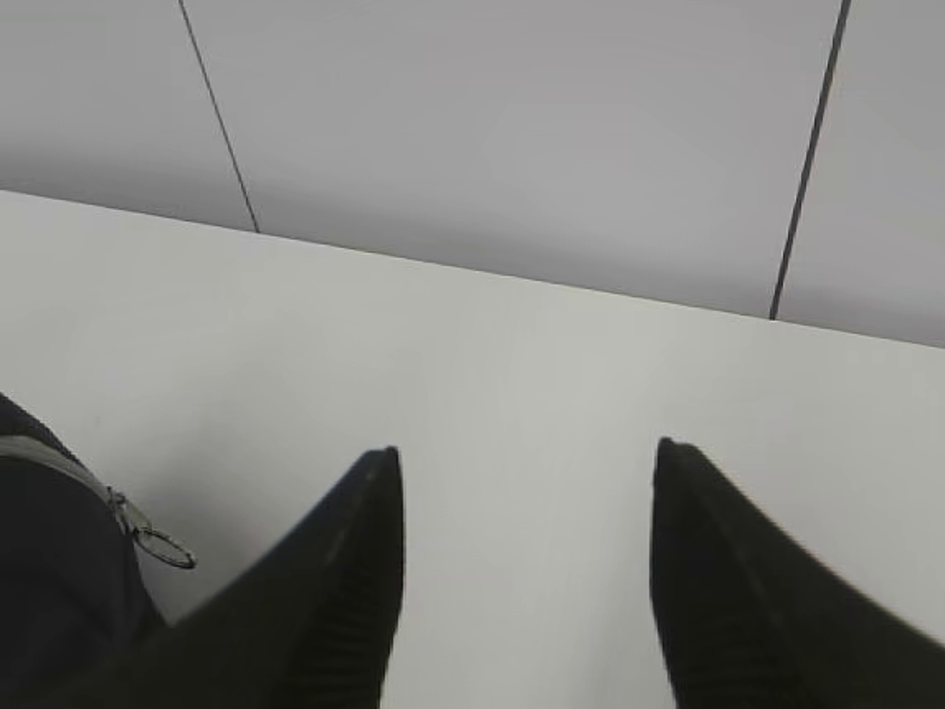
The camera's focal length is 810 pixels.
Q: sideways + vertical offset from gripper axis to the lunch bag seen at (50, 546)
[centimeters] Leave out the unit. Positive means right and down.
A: (-14.5, 9.1)
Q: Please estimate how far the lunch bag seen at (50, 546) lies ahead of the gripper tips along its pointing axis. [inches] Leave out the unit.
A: 4.2
